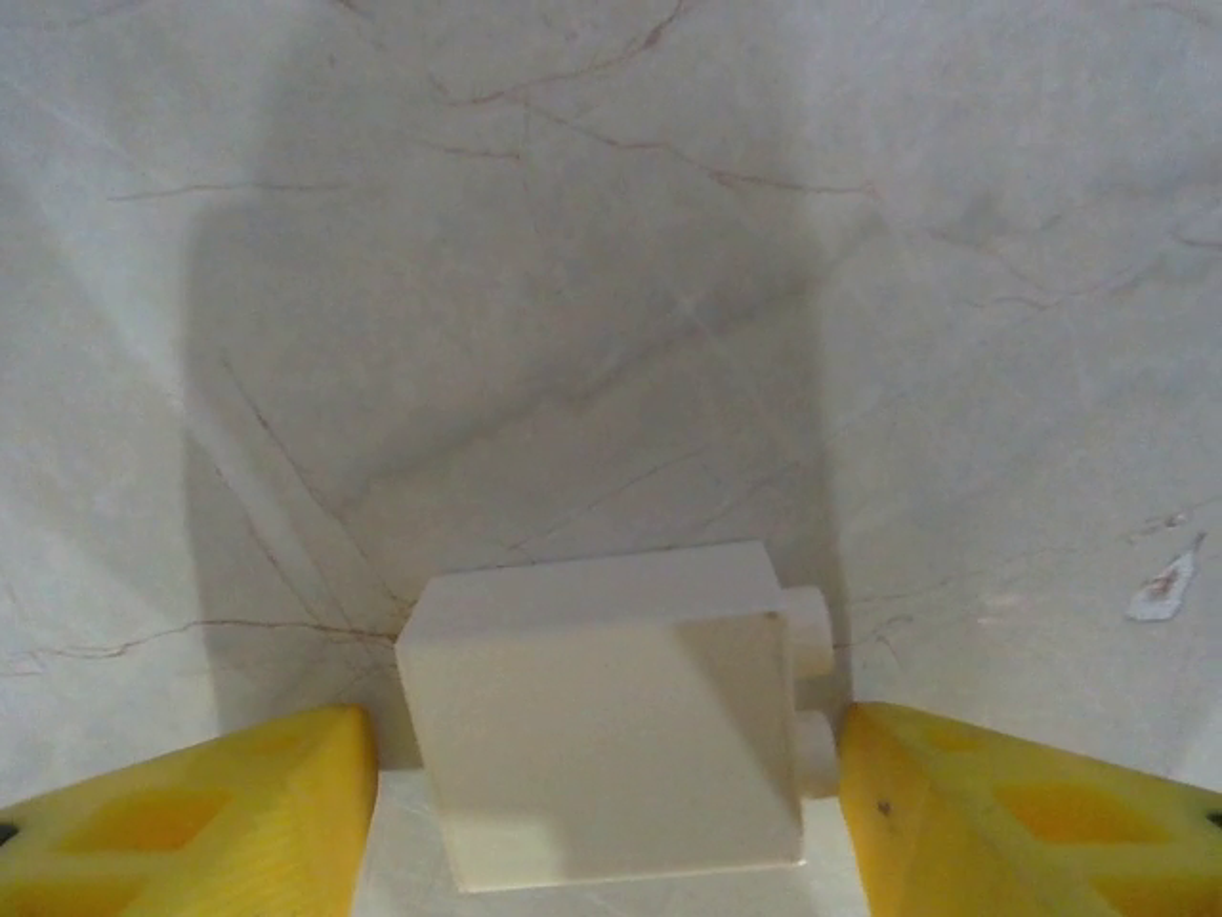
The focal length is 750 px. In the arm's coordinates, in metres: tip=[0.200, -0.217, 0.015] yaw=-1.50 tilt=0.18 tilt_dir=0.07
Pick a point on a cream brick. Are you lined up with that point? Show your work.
Cream brick: at (594, 707)
Going straight down, the gripper lands at: (606, 744)
Error right in the picture ≈ -0.002 m
Error up in the picture ≈ 0.016 m
Picture right, in the arm's axes = (cos(yaw), sin(yaw)) = (cos(-1.50), sin(-1.50)) = (0.071, -0.997)
Picture up, in the arm's axes = (-sin(yaw), cos(yaw)) = (0.997, 0.071)
Move = error right × picture right + error up × picture up = -0.002 × (0.071, -0.997) + 0.016 × (0.997, 0.071) = (0.016, 0.003) m
Target = tip + move = (0.200, -0.217) + (0.016, 0.003) = (0.216, -0.214) m
Length of the move = √(0.016² + 0.003²) = 0.016 m
Lined up (within 0.02 m)? 0.016 < 0.02, so yes
